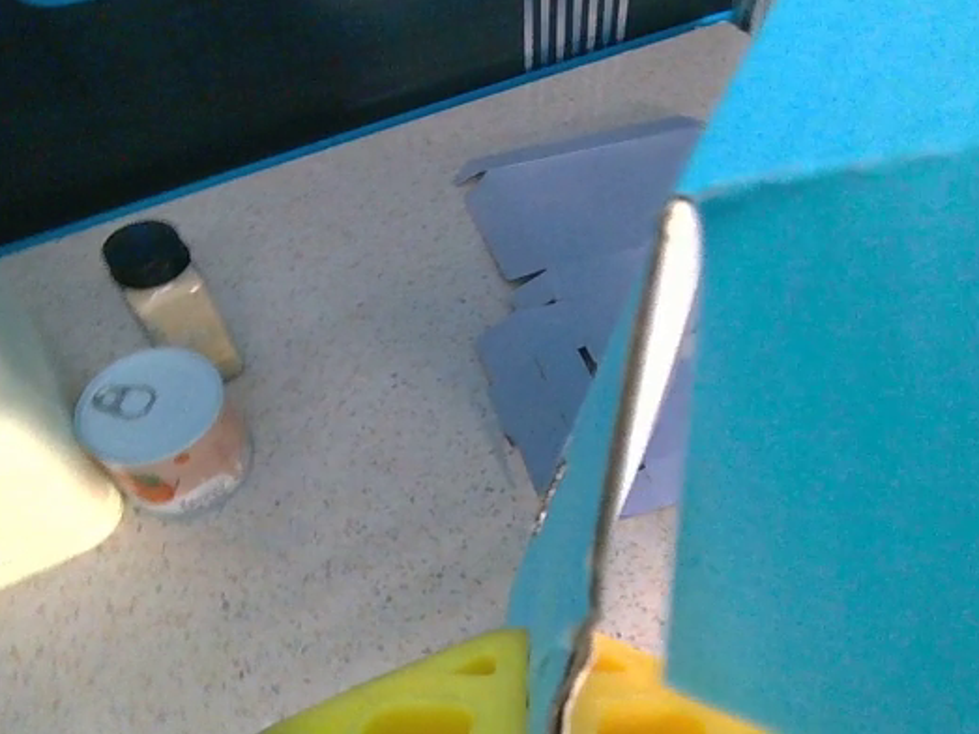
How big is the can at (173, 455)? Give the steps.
Actual size ≈ 9.3 cm
Endpoints: (124, 357), (200, 510)
Size in pixels = √((200 - 124)² + (510 - 357)²) = 171 px
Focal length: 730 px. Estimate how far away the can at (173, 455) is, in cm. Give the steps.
Distance from the camera = focal length × actual size / size in pixels = 730 × 9.3 / 171 = 39.7 cm
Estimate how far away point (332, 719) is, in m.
0.067
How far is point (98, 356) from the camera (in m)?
0.481
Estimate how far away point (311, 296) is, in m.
0.515
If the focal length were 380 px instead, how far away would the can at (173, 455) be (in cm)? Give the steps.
Distance from the camera = focal length × actual size / size in pixels = 380 × 9.3 / 171 = 20.7 cm
